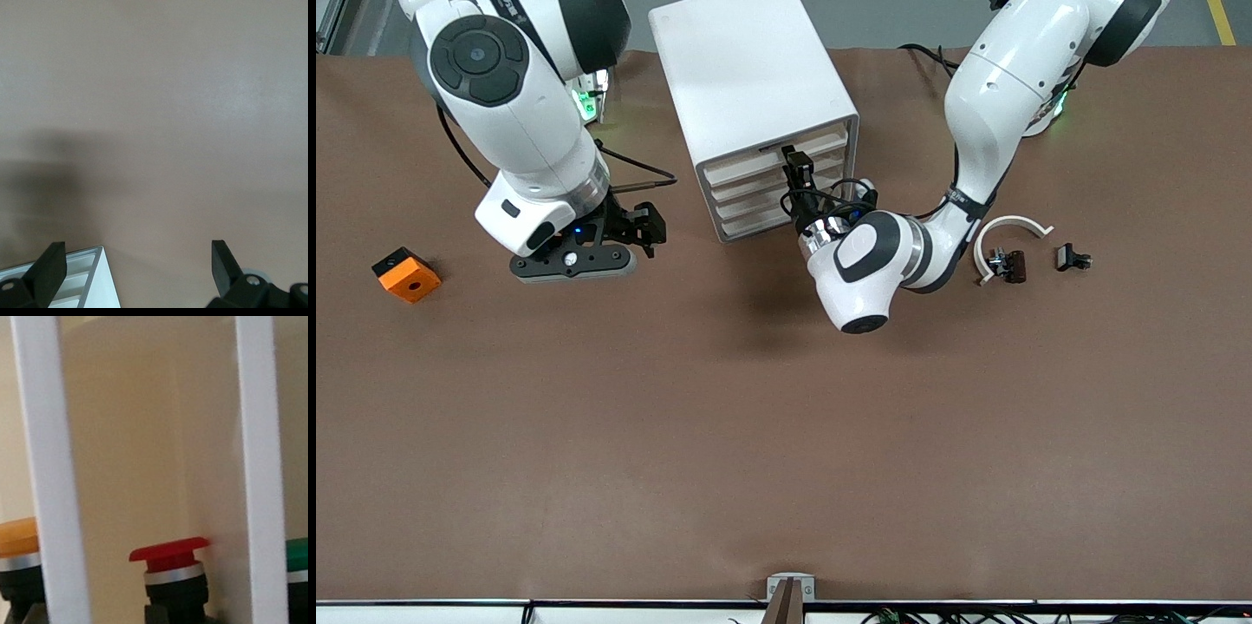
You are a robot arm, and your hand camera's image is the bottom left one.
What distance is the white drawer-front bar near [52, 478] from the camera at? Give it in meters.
I'd estimate 0.128 meters.
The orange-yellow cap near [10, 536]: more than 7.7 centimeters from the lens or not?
yes
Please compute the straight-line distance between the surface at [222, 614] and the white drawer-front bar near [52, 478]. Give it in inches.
Roughly 4.7 inches in a straight line.
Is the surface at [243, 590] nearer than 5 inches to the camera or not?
no
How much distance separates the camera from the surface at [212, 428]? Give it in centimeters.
Looks like 19.1 centimeters.
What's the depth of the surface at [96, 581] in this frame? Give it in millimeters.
Approximately 230 millimeters.
